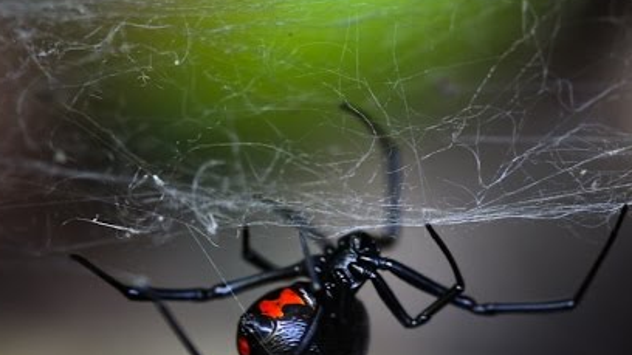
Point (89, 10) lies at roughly 85 millimeters from the camera.
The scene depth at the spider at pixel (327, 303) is 87 millimeters.
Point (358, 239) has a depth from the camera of 91 millimeters.
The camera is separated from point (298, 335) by 85 millimeters.
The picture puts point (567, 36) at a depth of 98 millimeters.
